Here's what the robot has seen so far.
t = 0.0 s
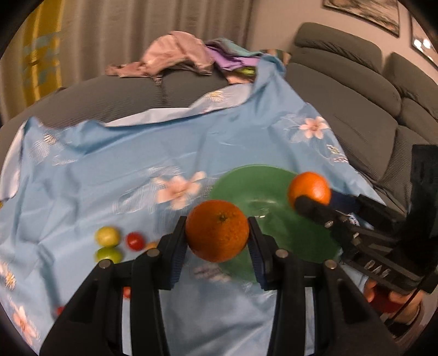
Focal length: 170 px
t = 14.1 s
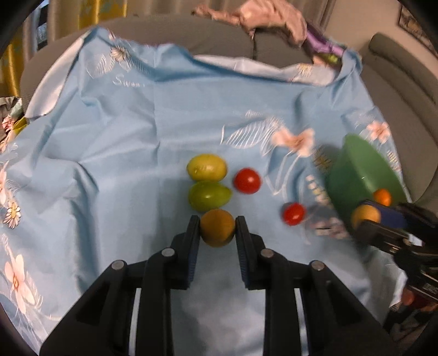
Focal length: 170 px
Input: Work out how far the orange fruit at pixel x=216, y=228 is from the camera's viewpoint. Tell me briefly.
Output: About 10.7 centimetres from the camera.
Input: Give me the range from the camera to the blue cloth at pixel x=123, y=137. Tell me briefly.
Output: Roughly 18.8 centimetres from the viewpoint.
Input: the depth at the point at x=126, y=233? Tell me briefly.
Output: Estimated at 14.8 centimetres.
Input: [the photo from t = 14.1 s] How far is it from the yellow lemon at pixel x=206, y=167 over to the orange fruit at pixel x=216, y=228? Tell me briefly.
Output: Looks like 9.1 centimetres.
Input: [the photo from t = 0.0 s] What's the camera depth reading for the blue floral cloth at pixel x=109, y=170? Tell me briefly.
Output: It's roughly 34.2 centimetres from the lens.
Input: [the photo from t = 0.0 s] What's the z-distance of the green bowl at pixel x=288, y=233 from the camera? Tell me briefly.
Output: Looks like 27.2 centimetres.
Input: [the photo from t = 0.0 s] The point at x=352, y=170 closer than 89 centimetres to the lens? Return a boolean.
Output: True
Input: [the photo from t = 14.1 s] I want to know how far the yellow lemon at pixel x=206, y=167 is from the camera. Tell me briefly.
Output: It's 18.4 centimetres away.
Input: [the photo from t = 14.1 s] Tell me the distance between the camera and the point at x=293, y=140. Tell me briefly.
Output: The point at x=293, y=140 sits about 26.0 centimetres away.
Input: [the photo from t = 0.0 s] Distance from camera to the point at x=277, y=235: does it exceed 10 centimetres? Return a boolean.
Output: True
